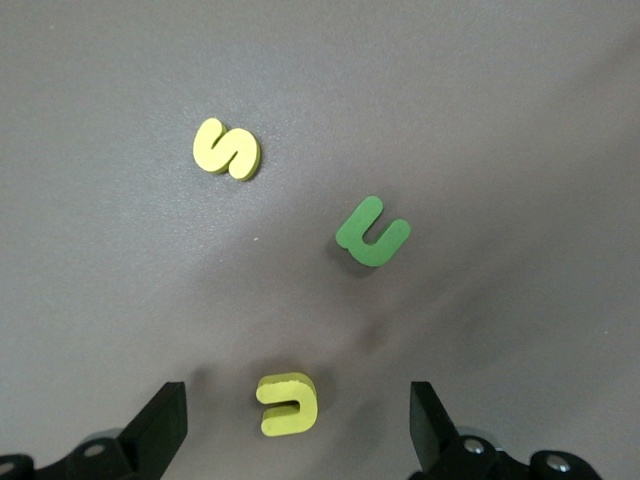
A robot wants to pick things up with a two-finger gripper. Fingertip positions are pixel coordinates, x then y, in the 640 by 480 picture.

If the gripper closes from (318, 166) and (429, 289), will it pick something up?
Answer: Yes

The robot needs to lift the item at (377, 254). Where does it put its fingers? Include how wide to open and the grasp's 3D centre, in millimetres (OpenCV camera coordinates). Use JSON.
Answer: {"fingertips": [[329, 196], [412, 267]], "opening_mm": 46, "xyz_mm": [20, -5, 159]}

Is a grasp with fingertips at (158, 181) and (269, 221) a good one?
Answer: No

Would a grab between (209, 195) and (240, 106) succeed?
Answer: Yes

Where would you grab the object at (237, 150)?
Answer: [[172, 133], [285, 169]]

